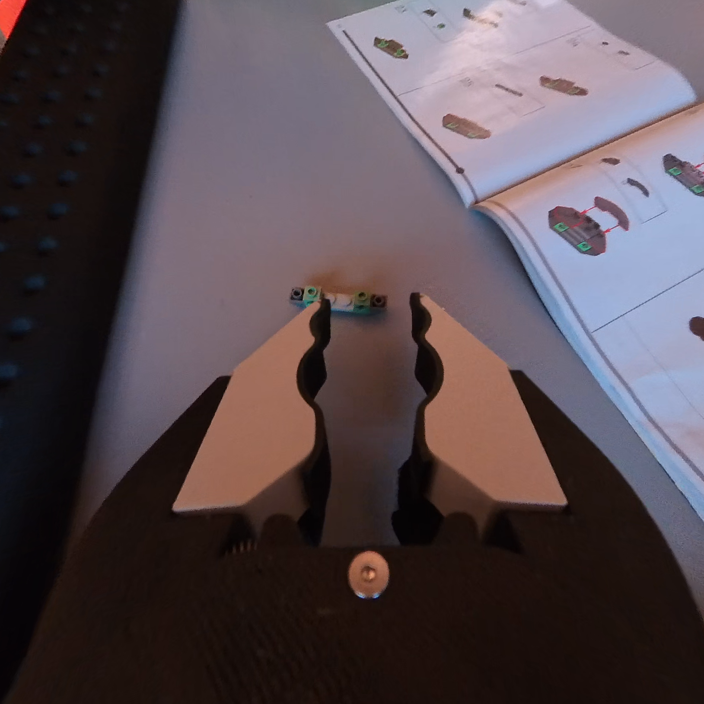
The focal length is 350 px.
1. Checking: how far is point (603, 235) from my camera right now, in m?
It's about 0.166 m away.
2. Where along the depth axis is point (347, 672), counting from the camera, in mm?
Depth: 44 mm.
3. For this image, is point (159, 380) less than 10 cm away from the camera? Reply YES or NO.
NO
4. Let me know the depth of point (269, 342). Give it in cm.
10.8 cm.
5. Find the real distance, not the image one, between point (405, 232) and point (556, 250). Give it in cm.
About 7.8 cm apart.
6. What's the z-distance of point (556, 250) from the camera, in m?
The camera is 0.165 m from point (556, 250).
